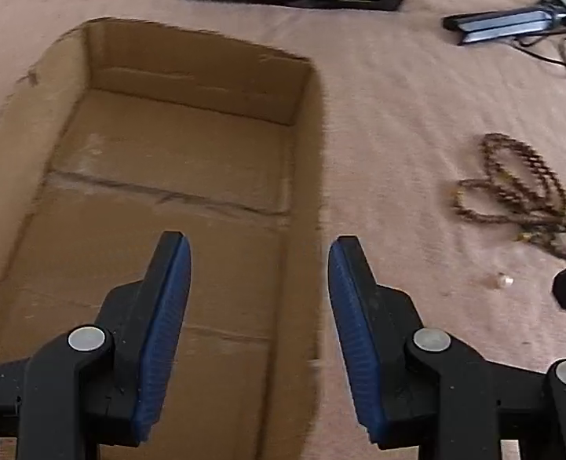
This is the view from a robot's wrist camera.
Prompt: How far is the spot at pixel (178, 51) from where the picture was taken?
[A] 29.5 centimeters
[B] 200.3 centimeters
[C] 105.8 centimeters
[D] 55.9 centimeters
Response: [A]

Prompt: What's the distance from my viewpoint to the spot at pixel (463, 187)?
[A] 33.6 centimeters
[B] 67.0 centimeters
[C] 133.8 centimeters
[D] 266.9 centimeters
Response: [A]

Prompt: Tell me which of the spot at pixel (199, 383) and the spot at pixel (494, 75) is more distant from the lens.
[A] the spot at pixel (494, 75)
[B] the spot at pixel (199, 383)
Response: [A]

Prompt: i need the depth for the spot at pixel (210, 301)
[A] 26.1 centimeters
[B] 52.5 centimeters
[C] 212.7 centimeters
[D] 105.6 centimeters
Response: [A]

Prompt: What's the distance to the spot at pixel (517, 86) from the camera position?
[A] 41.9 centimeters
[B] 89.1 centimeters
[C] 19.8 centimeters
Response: [A]

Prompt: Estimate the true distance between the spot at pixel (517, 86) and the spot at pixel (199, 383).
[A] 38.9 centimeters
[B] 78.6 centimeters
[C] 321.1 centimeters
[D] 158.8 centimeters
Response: [A]

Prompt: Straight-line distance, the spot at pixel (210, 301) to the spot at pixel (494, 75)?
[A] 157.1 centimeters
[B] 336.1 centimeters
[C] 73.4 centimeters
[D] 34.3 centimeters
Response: [D]

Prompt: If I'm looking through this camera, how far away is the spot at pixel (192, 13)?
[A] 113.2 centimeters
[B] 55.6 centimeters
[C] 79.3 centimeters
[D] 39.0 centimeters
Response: [D]

